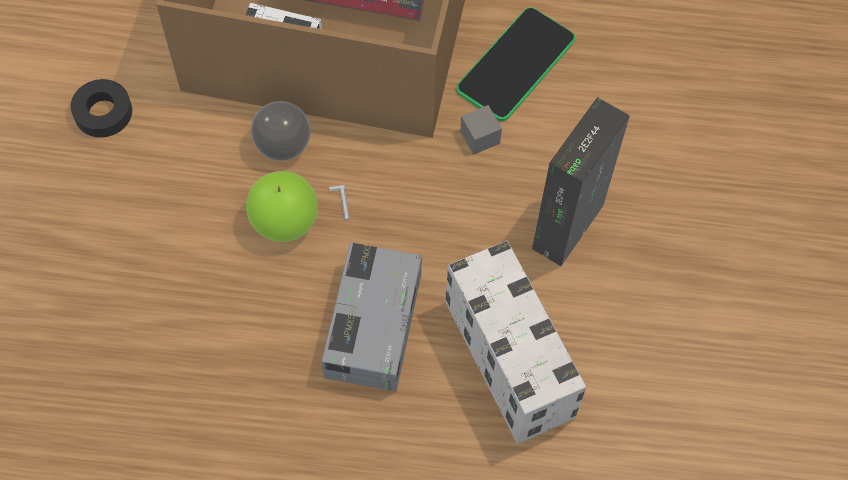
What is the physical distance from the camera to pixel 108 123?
4.986 ft

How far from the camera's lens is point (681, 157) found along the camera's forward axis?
153.3 cm

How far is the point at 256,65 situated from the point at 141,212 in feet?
0.682

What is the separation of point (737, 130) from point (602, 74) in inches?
6.67

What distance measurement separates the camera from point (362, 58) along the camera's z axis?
1.421m

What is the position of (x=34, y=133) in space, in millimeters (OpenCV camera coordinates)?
(-446, -122, 1535)

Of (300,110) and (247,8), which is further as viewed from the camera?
(247,8)

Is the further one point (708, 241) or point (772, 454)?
point (708, 241)

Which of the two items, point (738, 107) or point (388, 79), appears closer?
point (388, 79)

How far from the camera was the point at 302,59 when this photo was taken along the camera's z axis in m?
1.447

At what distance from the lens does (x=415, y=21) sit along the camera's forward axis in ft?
5.268

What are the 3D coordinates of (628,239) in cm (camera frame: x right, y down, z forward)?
(22.7, -0.1, 148.7)

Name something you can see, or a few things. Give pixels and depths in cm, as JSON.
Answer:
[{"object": "cube", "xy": [480, 129], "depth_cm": 150.6}, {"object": "ball", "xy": [280, 131], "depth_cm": 146.9}]

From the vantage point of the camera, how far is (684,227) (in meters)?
1.494

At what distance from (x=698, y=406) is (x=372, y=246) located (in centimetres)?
38.1

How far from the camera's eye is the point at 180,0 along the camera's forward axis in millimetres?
1472

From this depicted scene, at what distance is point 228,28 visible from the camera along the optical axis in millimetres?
1422

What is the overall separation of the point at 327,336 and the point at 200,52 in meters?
0.353
